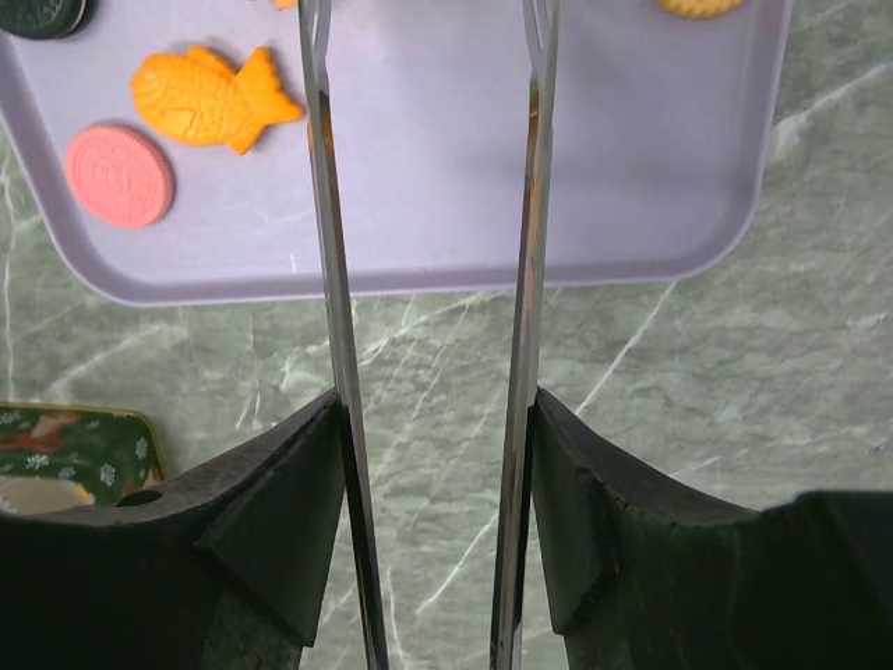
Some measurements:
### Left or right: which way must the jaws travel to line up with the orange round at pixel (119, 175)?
Left, no doubt.

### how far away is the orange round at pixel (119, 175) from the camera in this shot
Around 24 cm.

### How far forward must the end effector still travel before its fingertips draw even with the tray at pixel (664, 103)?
Approx. 13 cm.

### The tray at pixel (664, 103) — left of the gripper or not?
no

